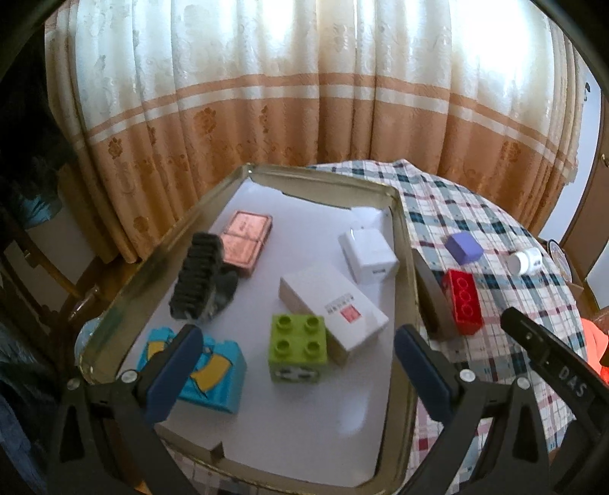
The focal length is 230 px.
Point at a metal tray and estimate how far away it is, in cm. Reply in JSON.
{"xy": [407, 243], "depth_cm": 18.1}
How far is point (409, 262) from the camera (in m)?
0.165
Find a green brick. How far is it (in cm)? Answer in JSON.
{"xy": [299, 348], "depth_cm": 11.7}
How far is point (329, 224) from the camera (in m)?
0.259
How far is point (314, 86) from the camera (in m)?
0.425
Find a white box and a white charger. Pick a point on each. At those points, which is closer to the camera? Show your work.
White box: pixel (335, 306), depth ≈ 15.4 cm
White charger: pixel (369, 257), depth ≈ 19.1 cm
Compare the depths: 15.4 < 19.1
Answer: white box
